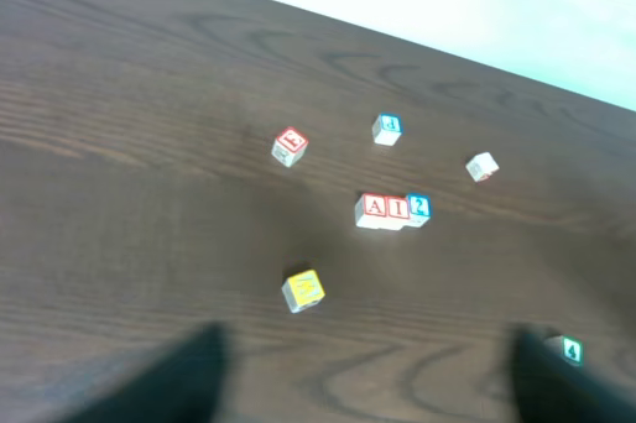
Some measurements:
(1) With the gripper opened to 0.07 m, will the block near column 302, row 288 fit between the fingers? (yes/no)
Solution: yes
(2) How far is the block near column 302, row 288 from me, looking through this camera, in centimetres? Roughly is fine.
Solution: About 40 cm from the camera.
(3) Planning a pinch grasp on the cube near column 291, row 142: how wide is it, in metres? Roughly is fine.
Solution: It measures about 0.04 m.
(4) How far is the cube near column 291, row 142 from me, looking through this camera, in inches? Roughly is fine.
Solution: About 19 in from the camera.
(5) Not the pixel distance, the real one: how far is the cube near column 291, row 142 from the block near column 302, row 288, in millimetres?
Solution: roughly 178 mm
